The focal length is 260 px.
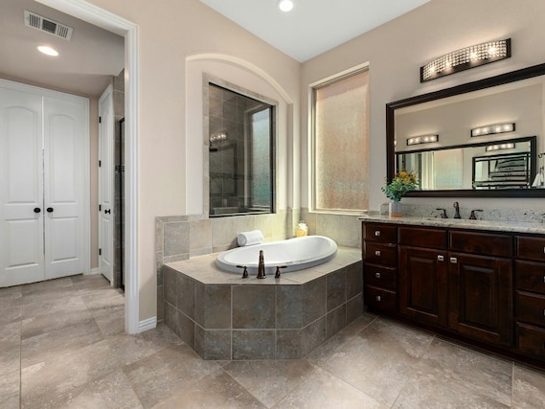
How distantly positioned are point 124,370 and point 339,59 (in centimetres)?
366

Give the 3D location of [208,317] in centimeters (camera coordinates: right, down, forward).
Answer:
(-44, 78, 183)

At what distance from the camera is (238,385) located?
1.55 m

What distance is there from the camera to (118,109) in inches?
127

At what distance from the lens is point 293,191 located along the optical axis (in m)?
3.60

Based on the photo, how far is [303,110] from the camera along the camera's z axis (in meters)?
3.65

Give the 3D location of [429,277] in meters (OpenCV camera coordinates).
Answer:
(1.26, 0.58, 2.08)

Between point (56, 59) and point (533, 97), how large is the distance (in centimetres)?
450

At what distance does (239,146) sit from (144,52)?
4.25 feet

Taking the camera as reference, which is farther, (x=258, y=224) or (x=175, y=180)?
(x=258, y=224)

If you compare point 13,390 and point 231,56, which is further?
point 231,56

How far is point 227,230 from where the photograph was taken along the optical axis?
9.42 ft

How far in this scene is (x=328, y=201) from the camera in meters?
3.51

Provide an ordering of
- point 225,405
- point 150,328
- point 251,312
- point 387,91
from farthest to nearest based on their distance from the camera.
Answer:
point 387,91, point 150,328, point 251,312, point 225,405

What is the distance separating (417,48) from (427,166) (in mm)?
1166

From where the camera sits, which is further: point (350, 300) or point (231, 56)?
point (231, 56)

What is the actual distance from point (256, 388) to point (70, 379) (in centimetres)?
113

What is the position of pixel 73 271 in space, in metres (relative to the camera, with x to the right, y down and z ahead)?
(-2.79, 0.94, 3.75)

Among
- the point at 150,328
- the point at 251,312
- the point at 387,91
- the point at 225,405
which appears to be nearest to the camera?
the point at 225,405

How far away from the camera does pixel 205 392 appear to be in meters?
1.50

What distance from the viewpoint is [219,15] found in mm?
2723

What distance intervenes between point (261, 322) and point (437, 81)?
2.61 m

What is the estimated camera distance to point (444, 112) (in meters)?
2.38
